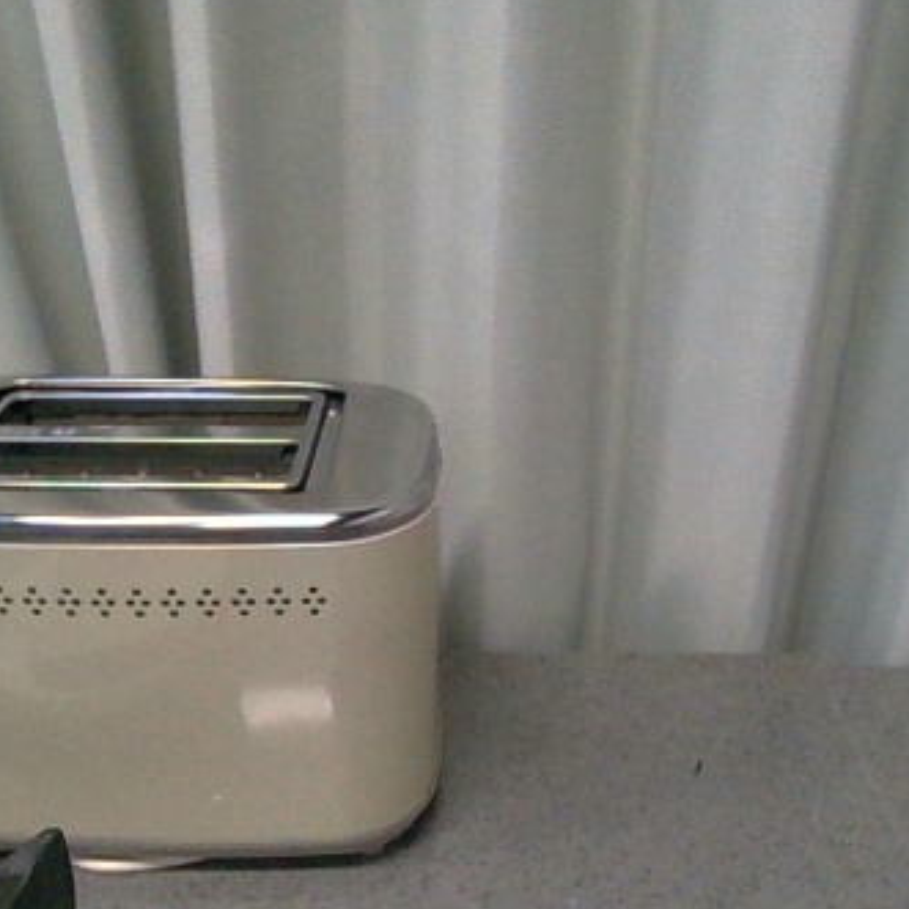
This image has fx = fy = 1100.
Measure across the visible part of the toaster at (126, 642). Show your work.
True size ≈ 21.9 cm
Edges: (126, 380), (126, 858)
Size in pixels = 858 − 380 = 478 px
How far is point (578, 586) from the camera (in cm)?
67.3
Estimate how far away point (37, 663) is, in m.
0.430
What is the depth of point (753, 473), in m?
0.594
